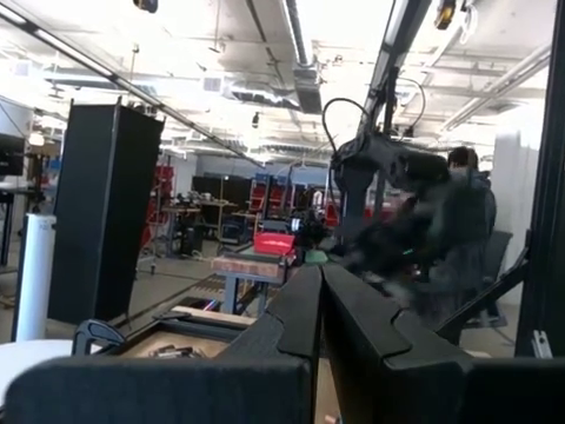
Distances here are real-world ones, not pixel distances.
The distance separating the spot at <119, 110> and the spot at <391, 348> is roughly 3.19 metres.
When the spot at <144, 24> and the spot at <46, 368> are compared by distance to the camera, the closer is the spot at <46, 368>.
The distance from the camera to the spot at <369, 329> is 0.07 metres.
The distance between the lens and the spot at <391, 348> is 0.06 metres.
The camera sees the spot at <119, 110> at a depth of 2.89 metres.
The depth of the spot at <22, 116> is 4.91 metres.
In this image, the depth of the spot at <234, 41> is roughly 4.27 metres.
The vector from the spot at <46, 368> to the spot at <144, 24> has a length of 4.75 metres.
